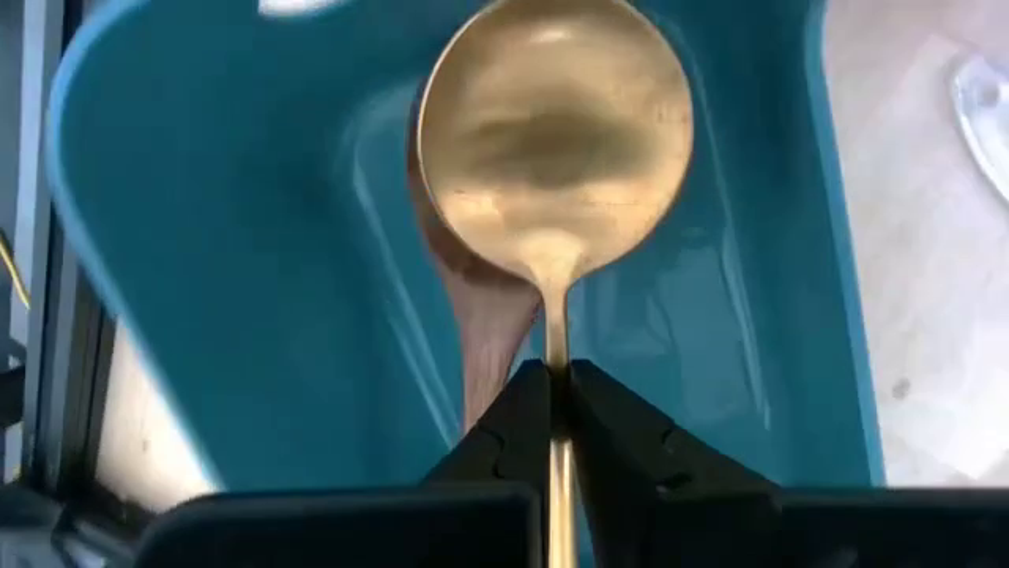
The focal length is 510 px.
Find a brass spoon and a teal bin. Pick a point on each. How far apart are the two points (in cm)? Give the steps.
Brass spoon: pixel (555, 120), depth ≈ 10.3 cm
Teal bin: pixel (229, 108), depth ≈ 11.1 cm
Gap across the image ≈ 7.1 cm
Depth gap = 11.1 - 10.3 = 0.8 cm
Distance = √(gap across the image² + depth gap²) = √(7.1² + 0.8²) = 7.1 cm
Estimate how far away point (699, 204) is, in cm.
14.5
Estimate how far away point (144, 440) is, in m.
0.234
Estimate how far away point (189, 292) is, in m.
0.112
